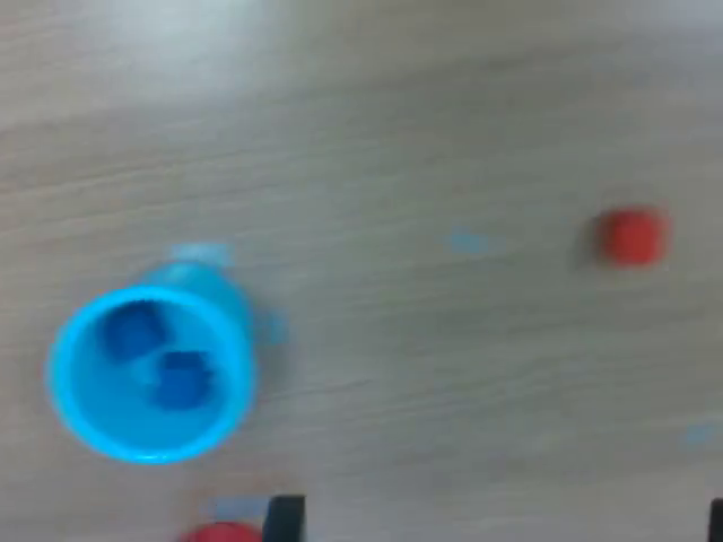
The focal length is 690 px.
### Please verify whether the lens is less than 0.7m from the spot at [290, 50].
Yes.

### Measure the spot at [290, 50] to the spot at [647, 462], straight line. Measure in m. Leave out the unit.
0.348

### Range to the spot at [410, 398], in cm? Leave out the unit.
44.4

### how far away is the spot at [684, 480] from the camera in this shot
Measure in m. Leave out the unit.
0.469

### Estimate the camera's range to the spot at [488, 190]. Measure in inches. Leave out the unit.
15.8

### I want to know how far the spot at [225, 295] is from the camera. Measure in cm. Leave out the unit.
38.0

